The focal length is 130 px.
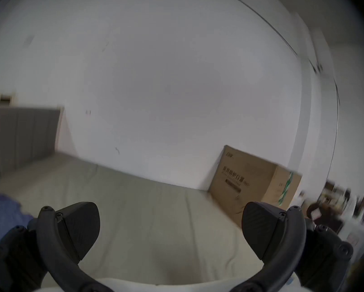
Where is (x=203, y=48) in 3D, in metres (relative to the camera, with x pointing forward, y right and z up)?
(0.965, 0.227, 0.909)

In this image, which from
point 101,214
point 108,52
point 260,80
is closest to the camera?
point 101,214

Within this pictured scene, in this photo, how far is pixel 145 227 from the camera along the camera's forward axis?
0.510 m

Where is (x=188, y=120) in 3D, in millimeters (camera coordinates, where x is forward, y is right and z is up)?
(1054, 52, 210)

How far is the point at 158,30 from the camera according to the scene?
2.761 ft

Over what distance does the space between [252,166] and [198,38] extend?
121.6cm

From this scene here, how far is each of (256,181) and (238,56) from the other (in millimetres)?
1193

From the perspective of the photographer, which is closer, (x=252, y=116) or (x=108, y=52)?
(x=108, y=52)

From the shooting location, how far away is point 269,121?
1.260m

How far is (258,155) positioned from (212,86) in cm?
90.0

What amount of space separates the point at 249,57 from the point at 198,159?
1.245 meters

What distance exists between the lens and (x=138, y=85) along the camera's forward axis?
914 mm

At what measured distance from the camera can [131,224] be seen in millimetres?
486

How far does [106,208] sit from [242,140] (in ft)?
4.131

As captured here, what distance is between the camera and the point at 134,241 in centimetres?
40.2

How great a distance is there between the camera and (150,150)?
1.022 m

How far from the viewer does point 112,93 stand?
0.876 m

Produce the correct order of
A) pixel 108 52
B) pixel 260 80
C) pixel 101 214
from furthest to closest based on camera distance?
pixel 260 80 → pixel 108 52 → pixel 101 214

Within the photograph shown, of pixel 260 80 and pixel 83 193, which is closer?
pixel 83 193

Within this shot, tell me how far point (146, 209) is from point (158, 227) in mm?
139

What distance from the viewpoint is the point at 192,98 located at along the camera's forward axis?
1.030 m

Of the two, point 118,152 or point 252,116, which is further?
point 252,116

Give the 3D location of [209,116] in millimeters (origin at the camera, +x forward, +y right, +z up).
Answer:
(1090, 241, 258)
